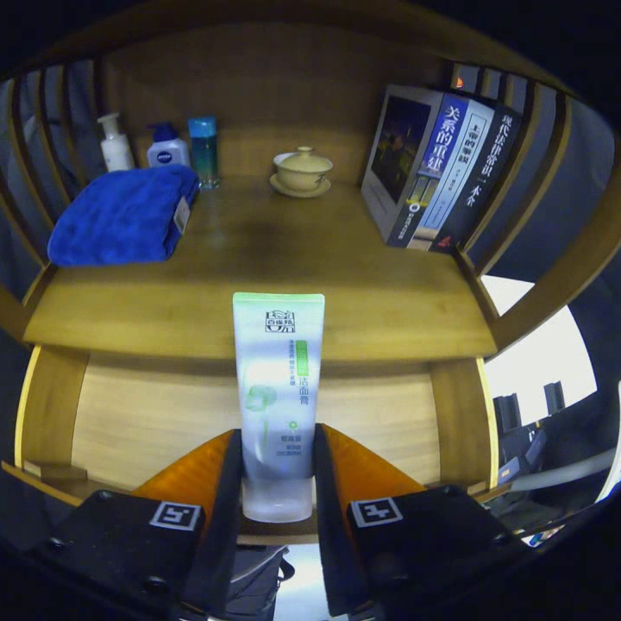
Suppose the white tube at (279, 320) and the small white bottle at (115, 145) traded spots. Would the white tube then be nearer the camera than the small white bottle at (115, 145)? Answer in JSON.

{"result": "no"}

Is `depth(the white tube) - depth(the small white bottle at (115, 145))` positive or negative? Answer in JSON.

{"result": "negative"}

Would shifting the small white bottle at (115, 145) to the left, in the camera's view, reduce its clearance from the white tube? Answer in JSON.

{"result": "no"}

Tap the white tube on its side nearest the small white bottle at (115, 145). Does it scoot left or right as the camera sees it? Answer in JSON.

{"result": "right"}

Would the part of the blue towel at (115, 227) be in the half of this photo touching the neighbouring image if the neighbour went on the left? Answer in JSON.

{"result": "yes"}

